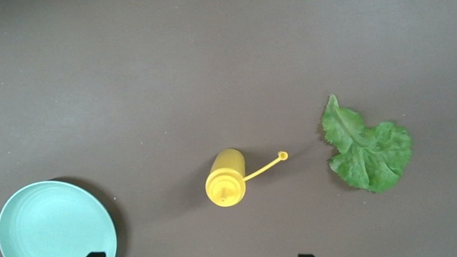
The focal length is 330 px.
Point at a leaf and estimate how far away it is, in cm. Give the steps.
Position in the image: (373, 156)
Endpoints: (326, 132), (403, 168)
Size in pixels = √((403 - 326)² + (168 - 132)²) = 85 px
Actual size ≈ 13.6 cm
Depth = focal length × actual size / size in pixels = 330 × 13.6 / 85 = 52.8 cm
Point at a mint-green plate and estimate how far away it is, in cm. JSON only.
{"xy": [52, 223], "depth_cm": 53.9}
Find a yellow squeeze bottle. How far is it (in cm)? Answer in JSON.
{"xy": [227, 180], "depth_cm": 37.1}
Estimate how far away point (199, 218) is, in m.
0.537
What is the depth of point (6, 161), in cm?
53.4
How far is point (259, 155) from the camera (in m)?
0.516
